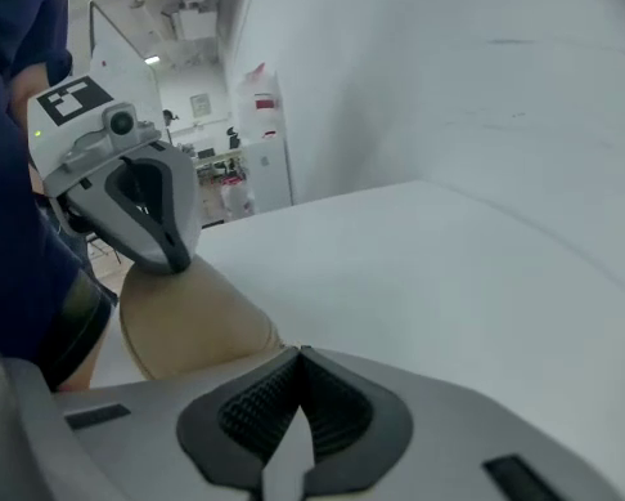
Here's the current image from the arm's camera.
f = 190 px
<question>Need depth of the spot at (169, 320) from the camera. (in metres) Tell me briefly.</question>
<answer>About 0.091m.</answer>
<question>I want to know how far the case at (193, 320) is from the camera. (in metres) Tell me briefly.</question>
<answer>Approximately 0.094m.</answer>
<question>What is the distance between the camera and the spot at (277, 198), in metres? Tell me briefly.</question>
<answer>Roughly 1.403m.</answer>
